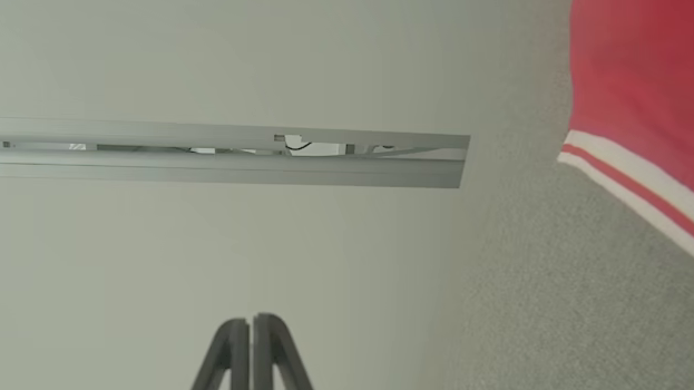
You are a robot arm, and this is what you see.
point x=616, y=246 depth: 25 centimeters.
point x=475, y=363 depth from viewpoint: 37 centimeters.
distance camera to point x=367, y=74: 72 centimeters.
point x=641, y=299 vs point x=292, y=243 nearer: Point x=641, y=299.
camera range to point x=44, y=91: 68 centimeters.
point x=362, y=231 depth (from camera): 79 centimeters.
